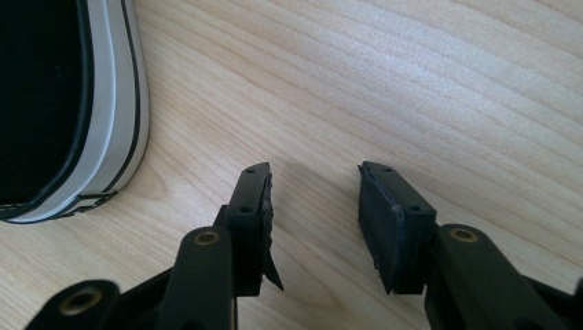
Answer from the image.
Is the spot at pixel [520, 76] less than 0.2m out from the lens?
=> Yes.
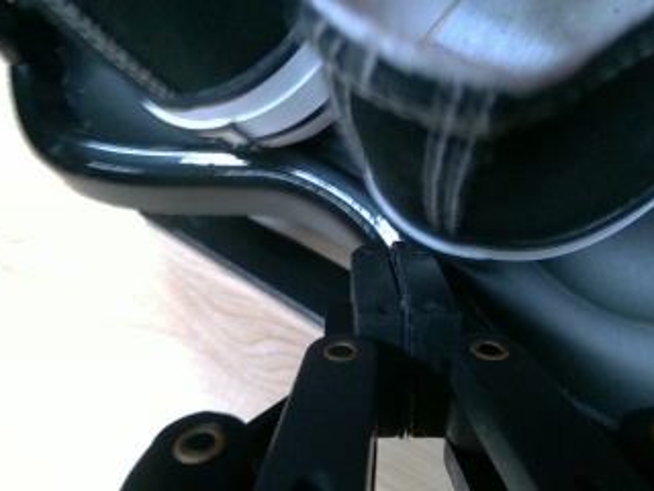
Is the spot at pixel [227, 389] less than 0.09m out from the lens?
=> No.
